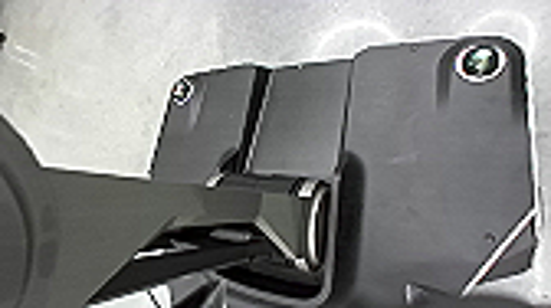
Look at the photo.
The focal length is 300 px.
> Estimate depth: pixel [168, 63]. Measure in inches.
43.4 in.
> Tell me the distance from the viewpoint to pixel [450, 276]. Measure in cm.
34.6 cm or so.
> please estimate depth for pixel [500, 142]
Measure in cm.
That's 36.6 cm.
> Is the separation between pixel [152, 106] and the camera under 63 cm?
no
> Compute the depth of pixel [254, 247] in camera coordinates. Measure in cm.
Pixel [254, 247] sits about 30.0 cm away.
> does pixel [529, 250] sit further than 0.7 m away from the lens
no
